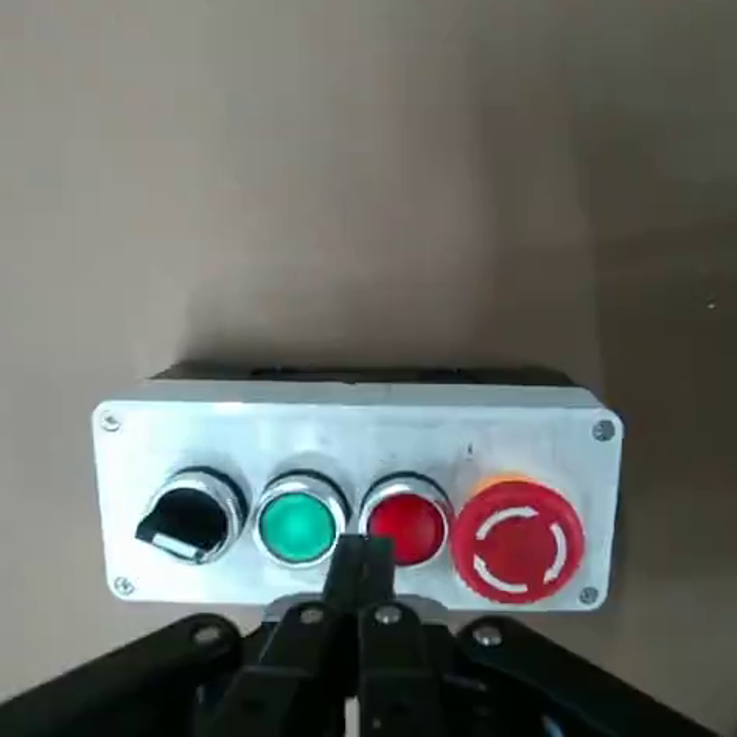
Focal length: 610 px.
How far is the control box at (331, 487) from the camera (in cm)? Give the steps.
Actual size ≈ 16.7 cm
Opposite edges: (99, 484), (616, 492)
Size in the image = √((616 − 99)² + (492 − 484)²) = 517 px
Distance = focal length × actual size / size in the image = 610 × 16.7 / 517 = 19.7 cm
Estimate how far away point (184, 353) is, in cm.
25.3
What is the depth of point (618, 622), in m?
0.276
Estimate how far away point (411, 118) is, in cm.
23.4
